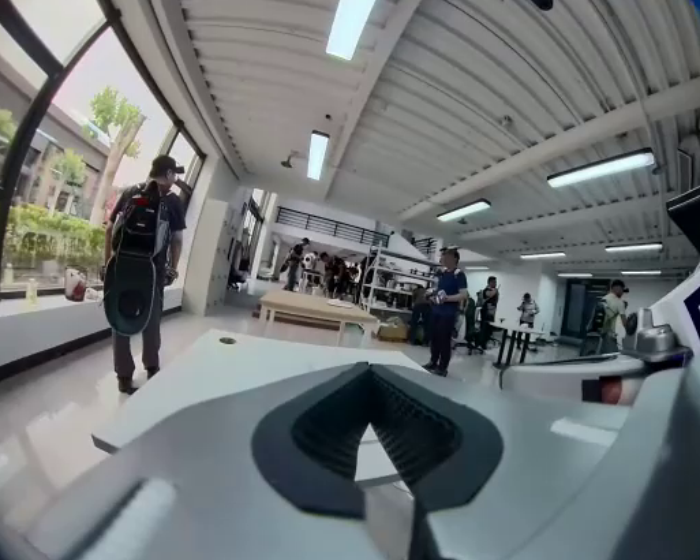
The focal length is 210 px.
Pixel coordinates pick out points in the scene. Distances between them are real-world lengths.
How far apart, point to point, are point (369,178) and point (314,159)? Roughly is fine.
approx. 4 feet
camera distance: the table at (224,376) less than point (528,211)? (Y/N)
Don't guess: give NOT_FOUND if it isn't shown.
Y
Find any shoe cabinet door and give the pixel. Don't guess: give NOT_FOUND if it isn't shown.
NOT_FOUND
